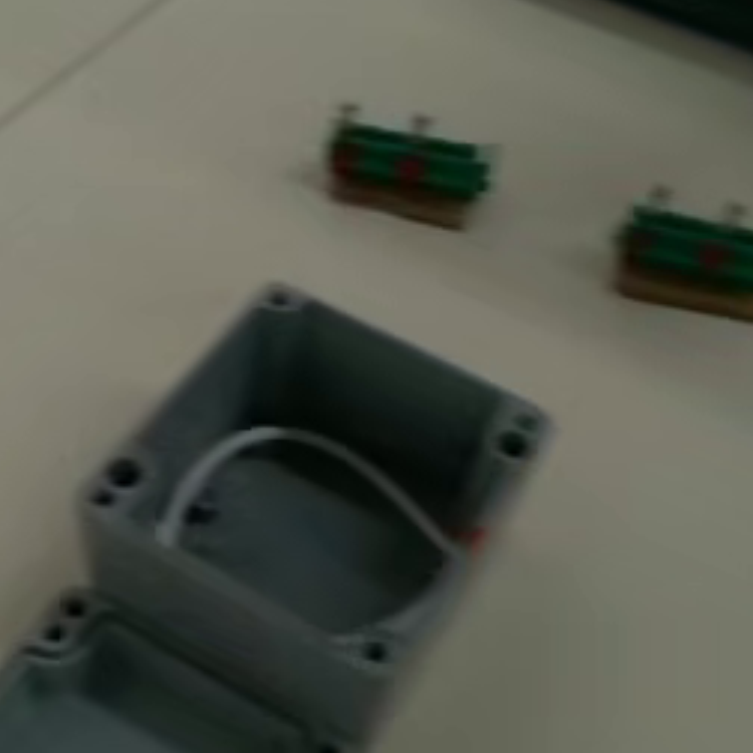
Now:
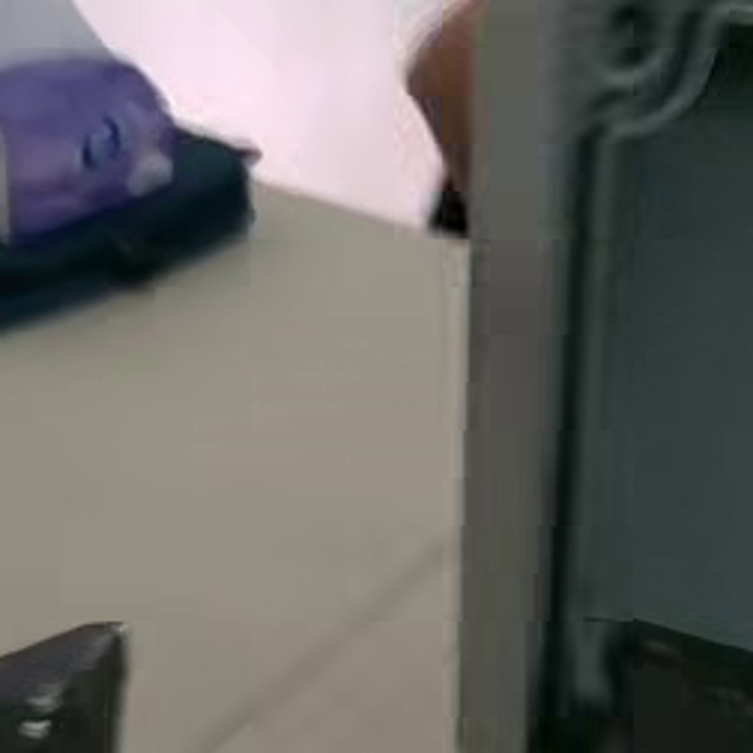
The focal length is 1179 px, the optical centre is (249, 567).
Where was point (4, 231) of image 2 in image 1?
out of view
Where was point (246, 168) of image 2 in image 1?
out of view
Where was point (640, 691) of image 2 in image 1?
on the gripper
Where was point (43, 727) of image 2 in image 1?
on the gripper
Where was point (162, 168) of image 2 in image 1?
out of view
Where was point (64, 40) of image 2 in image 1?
out of view
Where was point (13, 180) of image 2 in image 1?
out of view
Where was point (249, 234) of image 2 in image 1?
out of view
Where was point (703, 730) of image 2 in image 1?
on the gripper
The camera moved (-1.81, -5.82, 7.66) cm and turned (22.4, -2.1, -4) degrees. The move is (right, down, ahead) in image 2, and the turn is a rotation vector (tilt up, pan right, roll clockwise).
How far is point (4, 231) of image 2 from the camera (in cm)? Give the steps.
Same point in image 1: out of view, so can't triangulate
Depth by eye ≈ 59.3 cm
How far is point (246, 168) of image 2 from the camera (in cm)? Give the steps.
Same point in image 1: out of view, so can't triangulate
Depth by eye ≈ 69.4 cm
